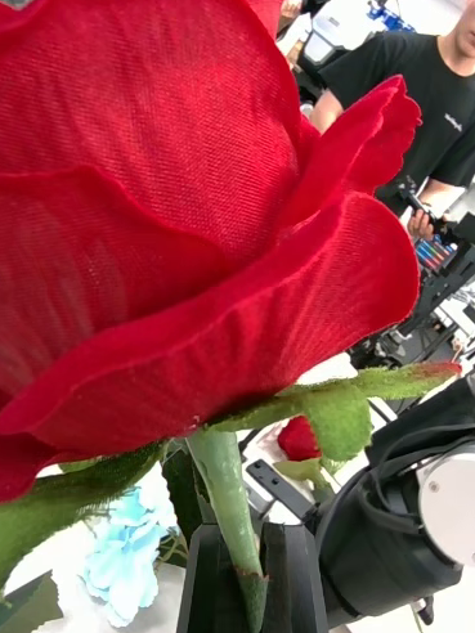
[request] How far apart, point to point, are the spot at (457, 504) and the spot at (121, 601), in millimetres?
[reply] 279 mm or so.
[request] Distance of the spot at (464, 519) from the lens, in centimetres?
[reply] Its depth is about 31.7 cm.
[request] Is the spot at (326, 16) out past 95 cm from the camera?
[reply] Yes
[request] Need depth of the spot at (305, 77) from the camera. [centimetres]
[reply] 212.2 cm from the camera.
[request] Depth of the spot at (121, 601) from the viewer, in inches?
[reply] Maybe 16.7 in.
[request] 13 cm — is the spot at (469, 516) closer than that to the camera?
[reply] No
